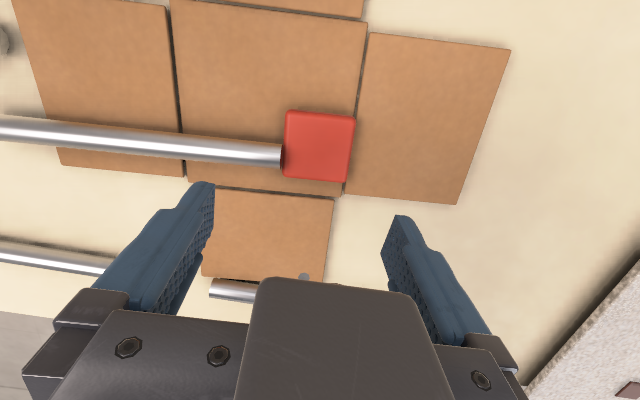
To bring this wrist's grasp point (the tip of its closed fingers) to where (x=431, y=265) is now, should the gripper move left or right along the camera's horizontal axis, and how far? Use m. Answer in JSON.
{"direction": "right", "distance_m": 0.055}

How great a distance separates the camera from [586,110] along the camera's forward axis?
201 millimetres

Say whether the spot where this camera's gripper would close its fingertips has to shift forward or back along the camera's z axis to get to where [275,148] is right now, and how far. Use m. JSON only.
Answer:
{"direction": "forward", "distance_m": 0.036}

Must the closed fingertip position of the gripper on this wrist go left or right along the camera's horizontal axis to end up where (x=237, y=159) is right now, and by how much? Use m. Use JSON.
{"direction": "left", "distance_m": 0.047}

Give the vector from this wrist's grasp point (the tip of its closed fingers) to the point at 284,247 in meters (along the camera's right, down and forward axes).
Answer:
(-0.022, 0.029, 0.089)

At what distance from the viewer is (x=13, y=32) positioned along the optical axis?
181 millimetres

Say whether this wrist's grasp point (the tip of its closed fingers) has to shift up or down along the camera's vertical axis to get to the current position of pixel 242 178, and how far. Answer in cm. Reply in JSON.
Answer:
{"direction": "up", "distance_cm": 2.8}

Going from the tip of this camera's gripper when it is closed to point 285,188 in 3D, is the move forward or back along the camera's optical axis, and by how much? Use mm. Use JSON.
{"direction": "forward", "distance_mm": 68}

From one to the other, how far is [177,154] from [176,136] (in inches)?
0.46

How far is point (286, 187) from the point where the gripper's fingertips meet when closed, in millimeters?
73

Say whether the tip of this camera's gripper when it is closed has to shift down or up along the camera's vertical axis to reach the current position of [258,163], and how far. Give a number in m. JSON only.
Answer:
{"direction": "up", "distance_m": 0.036}

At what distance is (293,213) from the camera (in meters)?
0.23

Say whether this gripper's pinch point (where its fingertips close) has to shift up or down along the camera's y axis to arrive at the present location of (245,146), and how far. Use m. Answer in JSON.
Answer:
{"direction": "up", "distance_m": 0.047}

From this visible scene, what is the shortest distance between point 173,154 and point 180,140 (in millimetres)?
11

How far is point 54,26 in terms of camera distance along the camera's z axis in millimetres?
175

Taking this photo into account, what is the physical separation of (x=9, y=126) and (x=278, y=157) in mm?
172

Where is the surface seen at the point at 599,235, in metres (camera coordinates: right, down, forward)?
(0.239, 0.030, 0.247)

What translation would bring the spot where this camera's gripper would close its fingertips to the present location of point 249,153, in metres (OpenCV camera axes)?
(-0.038, -0.042, 0.034)

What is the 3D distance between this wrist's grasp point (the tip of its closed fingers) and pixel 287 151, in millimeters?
63

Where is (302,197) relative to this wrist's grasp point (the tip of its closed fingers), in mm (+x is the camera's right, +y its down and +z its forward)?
(-5, -13, 68)
